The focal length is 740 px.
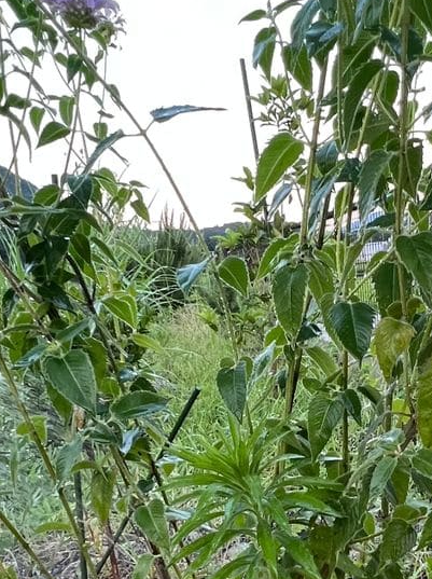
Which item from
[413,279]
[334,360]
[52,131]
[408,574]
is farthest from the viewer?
[408,574]

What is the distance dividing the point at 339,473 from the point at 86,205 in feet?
1.35

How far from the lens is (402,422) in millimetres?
797

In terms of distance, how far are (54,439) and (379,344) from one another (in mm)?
1084

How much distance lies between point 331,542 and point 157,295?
2.52 meters

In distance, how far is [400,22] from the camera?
0.63 m

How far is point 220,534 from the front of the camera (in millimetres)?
681

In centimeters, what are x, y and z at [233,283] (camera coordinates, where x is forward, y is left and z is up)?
(79, -2, 1)

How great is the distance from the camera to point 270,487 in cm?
72

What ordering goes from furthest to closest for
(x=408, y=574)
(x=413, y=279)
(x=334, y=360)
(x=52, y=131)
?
(x=408, y=574), (x=334, y=360), (x=52, y=131), (x=413, y=279)

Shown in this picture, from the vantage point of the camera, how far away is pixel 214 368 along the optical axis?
8.04 feet

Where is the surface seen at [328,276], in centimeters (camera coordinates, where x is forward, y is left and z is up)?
(70, -10, 1)

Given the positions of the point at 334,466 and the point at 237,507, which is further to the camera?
the point at 334,466

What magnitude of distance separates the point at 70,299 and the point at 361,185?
1.26 feet

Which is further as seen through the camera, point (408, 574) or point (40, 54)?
point (408, 574)

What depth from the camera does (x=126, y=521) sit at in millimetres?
911

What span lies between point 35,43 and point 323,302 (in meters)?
0.43

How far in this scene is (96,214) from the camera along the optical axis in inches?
50.7

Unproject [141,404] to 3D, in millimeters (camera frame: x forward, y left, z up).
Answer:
(761, 78, -121)

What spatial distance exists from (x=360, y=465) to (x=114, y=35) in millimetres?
577

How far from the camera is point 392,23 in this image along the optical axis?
0.73m

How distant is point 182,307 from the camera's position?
395cm

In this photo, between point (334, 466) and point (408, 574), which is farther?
point (408, 574)
